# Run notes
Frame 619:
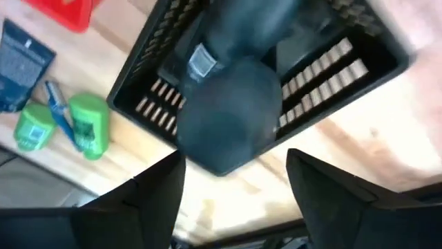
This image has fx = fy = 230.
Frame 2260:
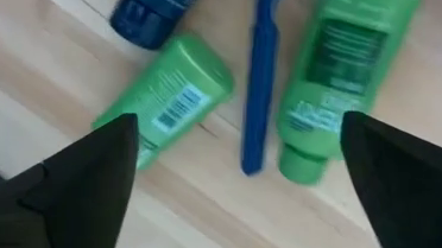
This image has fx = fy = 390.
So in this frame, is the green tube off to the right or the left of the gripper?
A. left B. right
B

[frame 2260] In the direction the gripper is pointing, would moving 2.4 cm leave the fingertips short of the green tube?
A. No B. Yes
B

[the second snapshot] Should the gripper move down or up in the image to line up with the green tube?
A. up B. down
A

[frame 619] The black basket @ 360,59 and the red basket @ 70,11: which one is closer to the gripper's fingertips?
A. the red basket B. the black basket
B

